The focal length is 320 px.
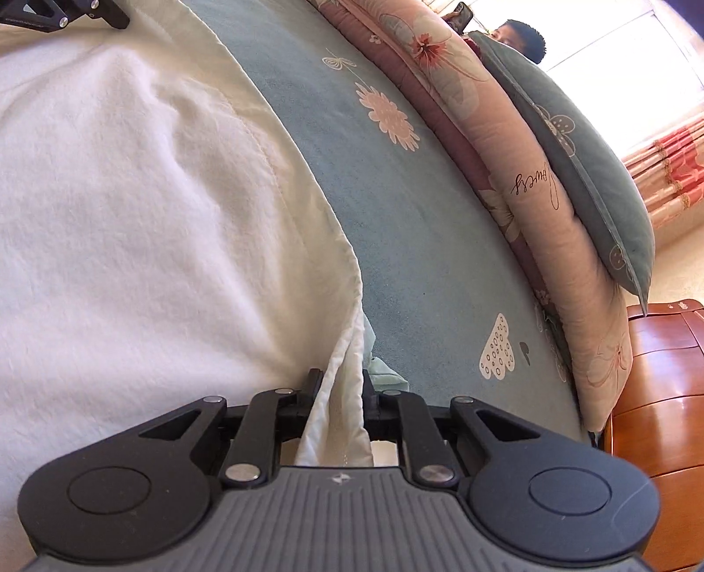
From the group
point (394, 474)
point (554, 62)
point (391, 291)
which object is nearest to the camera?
point (394, 474)

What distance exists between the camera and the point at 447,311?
0.334 m

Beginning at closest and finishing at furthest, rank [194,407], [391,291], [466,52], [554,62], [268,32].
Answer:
[194,407] → [391,291] → [268,32] → [466,52] → [554,62]

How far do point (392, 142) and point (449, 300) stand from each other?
253 millimetres

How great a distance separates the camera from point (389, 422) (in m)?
0.091

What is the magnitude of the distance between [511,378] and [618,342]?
17.16 inches

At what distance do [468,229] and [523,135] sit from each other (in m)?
0.255

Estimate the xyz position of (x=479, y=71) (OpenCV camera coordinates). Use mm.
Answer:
(278, -463, 489)

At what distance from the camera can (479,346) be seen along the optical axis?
1.157 feet

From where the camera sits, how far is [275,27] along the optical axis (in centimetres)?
38.1

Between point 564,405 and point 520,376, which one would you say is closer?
point 520,376

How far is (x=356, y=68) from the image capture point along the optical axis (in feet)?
1.608

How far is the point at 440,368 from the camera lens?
0.944ft

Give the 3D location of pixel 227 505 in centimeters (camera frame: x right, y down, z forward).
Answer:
(-2.0, 3.5, 4.7)

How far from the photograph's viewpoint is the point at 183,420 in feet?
0.249

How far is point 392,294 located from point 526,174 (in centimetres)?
43.2

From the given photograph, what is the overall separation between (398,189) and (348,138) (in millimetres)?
87

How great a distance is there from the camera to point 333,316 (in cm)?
14.3

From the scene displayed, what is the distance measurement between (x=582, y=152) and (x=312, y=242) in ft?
2.270

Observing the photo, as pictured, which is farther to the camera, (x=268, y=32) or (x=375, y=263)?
(x=268, y=32)

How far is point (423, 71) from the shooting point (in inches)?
20.98

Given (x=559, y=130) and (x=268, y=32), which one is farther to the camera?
(x=559, y=130)

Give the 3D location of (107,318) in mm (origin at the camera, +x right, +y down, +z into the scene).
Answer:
(-74, 5, 85)
